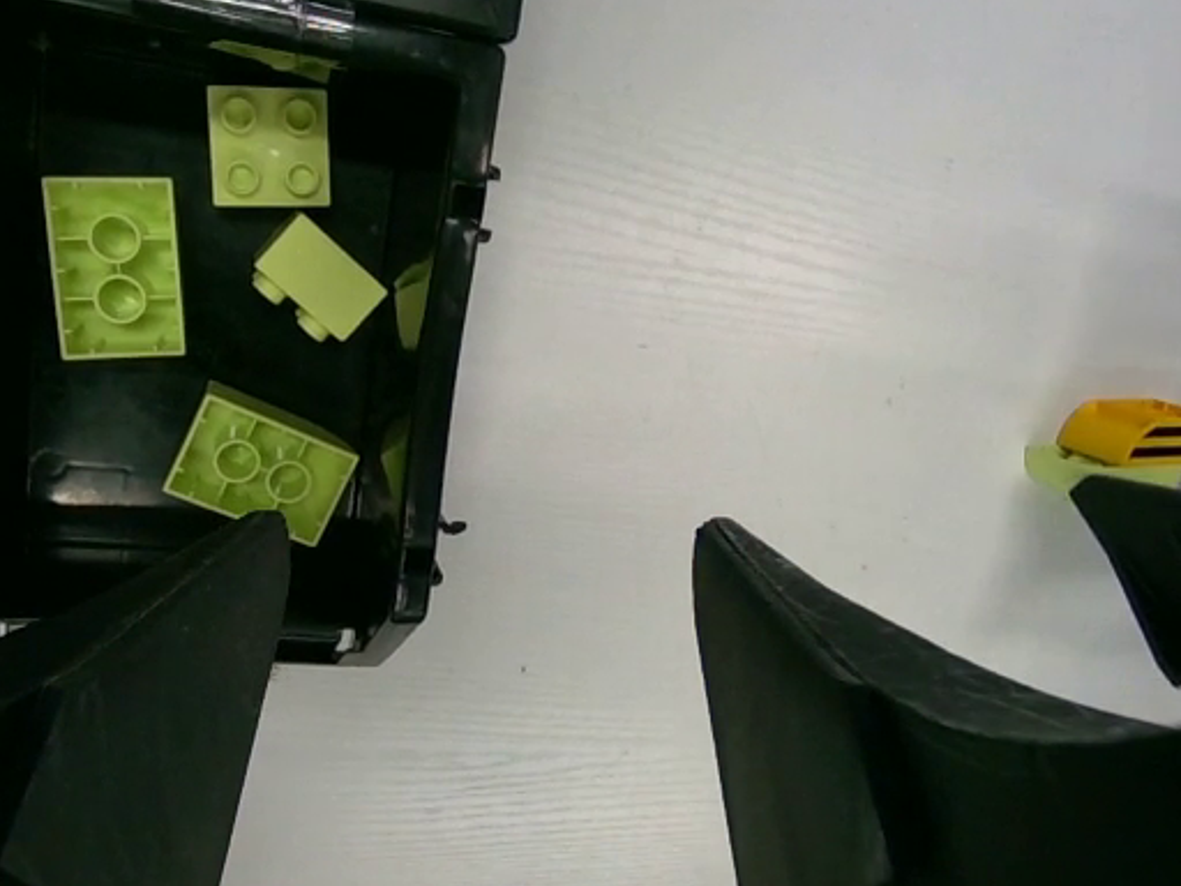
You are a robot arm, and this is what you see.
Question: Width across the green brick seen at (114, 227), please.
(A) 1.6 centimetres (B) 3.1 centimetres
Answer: (B)

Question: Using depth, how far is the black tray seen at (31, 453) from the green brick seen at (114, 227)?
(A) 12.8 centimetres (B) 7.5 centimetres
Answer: (B)

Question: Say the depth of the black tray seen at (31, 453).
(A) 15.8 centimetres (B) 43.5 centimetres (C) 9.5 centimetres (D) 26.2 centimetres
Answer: (D)

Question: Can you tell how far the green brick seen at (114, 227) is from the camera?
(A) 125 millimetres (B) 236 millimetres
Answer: (B)

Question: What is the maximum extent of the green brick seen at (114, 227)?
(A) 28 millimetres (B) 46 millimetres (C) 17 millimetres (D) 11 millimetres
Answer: (B)

